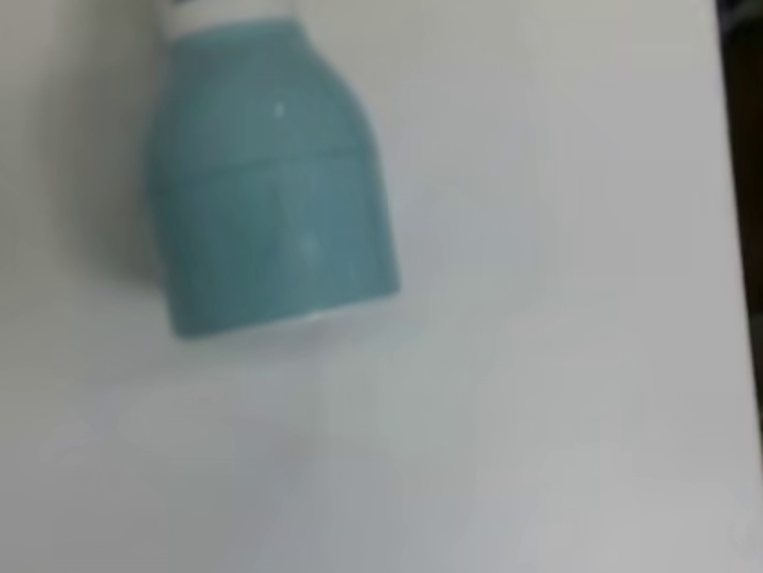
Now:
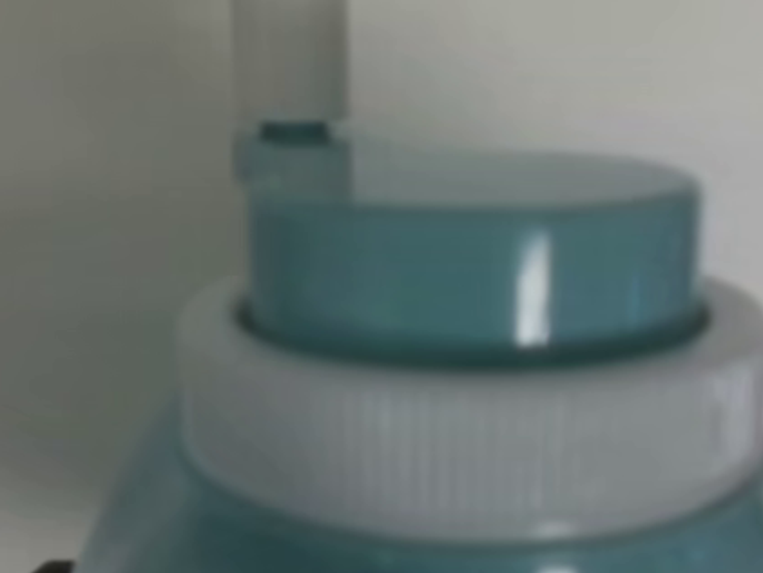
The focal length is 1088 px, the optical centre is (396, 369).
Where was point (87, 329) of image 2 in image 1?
[142, 114]
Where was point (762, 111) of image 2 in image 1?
out of view
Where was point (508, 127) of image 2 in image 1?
[330, 8]
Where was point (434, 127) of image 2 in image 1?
[296, 10]
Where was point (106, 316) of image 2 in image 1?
[150, 107]
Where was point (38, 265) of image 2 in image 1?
[118, 83]
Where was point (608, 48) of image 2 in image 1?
out of view
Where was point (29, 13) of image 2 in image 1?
out of view
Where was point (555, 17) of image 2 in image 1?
out of view
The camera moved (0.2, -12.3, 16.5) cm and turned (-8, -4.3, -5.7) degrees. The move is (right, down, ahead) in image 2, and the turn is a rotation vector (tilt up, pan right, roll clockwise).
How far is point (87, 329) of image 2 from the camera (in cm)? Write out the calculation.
Same point in image 1: (142, 114)
Lens distortion: small
Corrected for the turn = (142, 114) rotated by (8, 4.3, 5.7) degrees = (252, -69)
Shift in y = -69 − 329 = -398 px
Pixels from centre = -69 − 369 = -438 px
Depth = (focal length × move down − pixels from centre × move ahead) ÷ shift = (1088 × (-12.3) − (-438) × 16.5) ÷ (-398) = (-13382.4 − (-7227)) ÷ (-398) = -6155.4 ÷ (-398) = 15.5 cm
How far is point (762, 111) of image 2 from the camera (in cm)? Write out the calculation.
Same point in image 1: out of view, so can't triangulate
Estimated depth ≈ 15.6 cm
